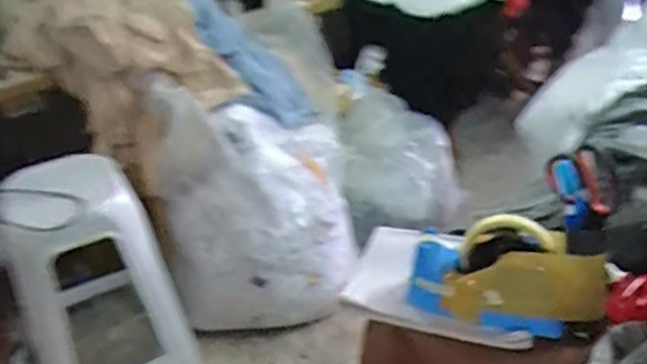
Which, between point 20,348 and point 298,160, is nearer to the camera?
point 298,160

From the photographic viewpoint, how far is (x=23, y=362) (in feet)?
6.134

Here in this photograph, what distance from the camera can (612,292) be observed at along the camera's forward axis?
544 millimetres

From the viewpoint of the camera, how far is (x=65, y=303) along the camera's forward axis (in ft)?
6.283

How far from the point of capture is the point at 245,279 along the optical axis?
1.692m

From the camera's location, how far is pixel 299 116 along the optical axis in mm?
1980

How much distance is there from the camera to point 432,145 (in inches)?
90.54

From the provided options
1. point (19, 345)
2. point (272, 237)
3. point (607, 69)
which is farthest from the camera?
point (19, 345)

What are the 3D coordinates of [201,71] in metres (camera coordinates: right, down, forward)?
(-0.363, -0.329, 1.803)

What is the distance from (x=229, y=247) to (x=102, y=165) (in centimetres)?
40.5

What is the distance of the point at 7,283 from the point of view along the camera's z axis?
4.414 feet

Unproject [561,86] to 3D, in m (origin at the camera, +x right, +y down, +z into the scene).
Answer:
(0.501, -0.201, 1.273)

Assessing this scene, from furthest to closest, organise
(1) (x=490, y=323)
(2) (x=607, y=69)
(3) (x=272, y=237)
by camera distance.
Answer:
(3) (x=272, y=237) → (2) (x=607, y=69) → (1) (x=490, y=323)

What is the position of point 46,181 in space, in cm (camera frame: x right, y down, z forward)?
(-71.0, -0.1, 155.1)

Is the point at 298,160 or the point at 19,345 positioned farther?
the point at 19,345

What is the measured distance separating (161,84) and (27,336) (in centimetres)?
86.2

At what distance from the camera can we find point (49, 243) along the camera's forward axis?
1303 mm

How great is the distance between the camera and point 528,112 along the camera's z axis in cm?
133.5

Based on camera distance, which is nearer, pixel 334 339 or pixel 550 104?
pixel 550 104

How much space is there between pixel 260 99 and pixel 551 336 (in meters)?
1.450

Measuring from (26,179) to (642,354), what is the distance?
4.888 ft

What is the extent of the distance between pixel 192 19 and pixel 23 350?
3.791 ft

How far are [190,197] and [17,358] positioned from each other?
0.801m
